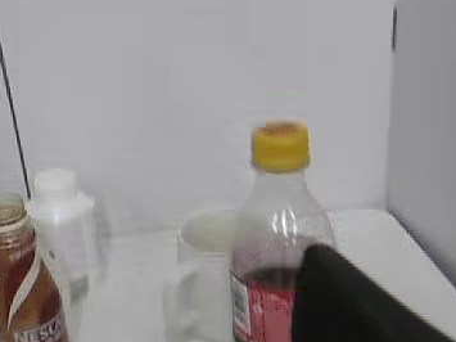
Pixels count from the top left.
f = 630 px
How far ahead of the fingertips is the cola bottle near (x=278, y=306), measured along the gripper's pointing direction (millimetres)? 191
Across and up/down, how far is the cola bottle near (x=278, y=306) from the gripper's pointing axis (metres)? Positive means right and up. +0.082, -0.147
